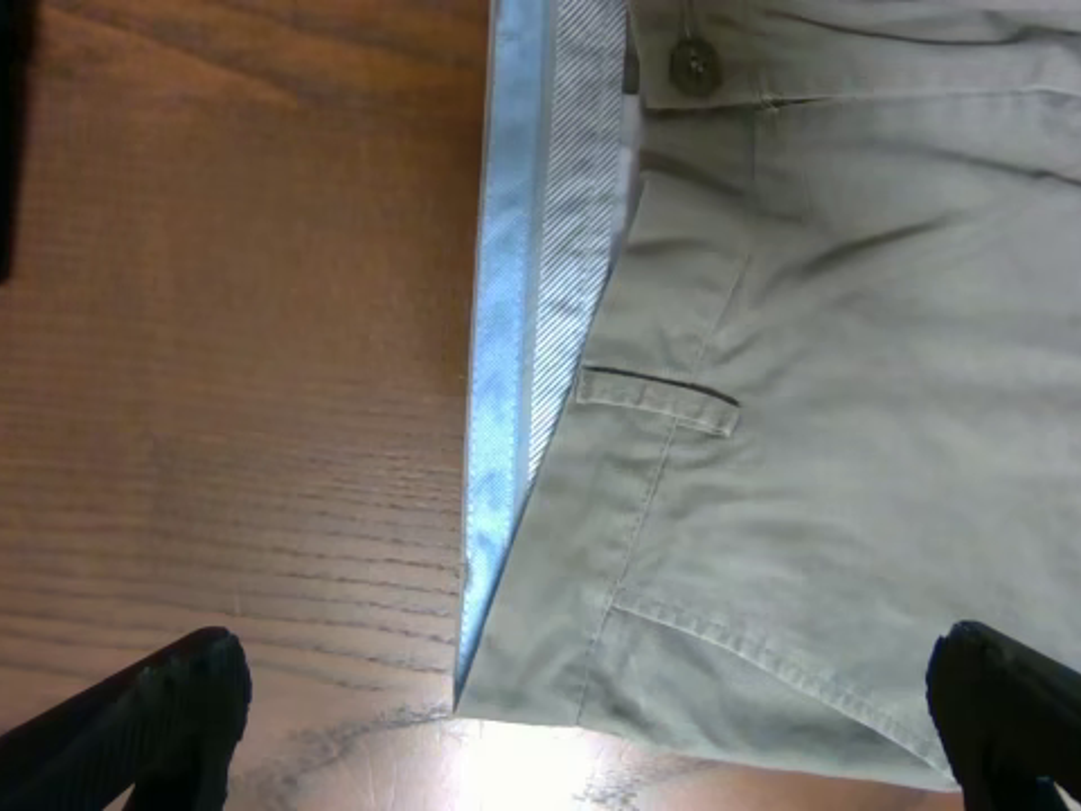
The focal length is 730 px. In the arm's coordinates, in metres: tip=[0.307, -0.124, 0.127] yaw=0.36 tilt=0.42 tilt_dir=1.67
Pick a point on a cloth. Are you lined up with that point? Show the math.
Cloth: at (933, 415)
Where the gripper would land: (540, 502)
Gap right in the picture ≈ 0.120 m
Gap up in the picture ≈ 0.025 m
Picture right, in the arm's axes = (cos(yaw), sin(yaw)) = (cos(0.36), sin(0.36)) = (0.936, 0.352)
Picture up, in the arm's axes = (-sin(yaw), cos(yaw)) = (-0.352, 0.936)
Move = gap right * picture right + gap up * picture up = 0.120 * (0.936, 0.352) + 0.025 * (-0.352, 0.936) = (0.104, 0.066) m
New position = tip + move = (0.307, -0.124) + (0.104, 0.066) = (0.411, -0.058) m
Distance to move = sqrt(0.104^2 + 0.066^2) = 0.123 m
Lined up (within 0.02 m)? 0.123 >= 0.02, so no
